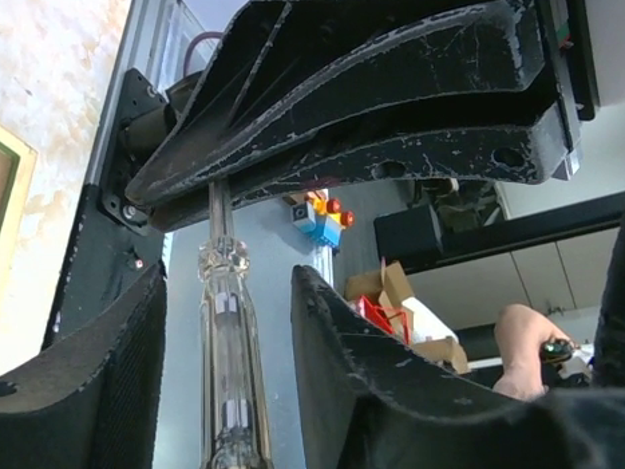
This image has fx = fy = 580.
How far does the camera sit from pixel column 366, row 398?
around 7.1 cm
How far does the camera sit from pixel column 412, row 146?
around 16.5 cm
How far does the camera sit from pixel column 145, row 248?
around 57.9 cm
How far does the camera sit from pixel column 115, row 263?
around 53.2 cm
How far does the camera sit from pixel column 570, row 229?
around 326.0 cm
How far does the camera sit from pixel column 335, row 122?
around 16.9 cm
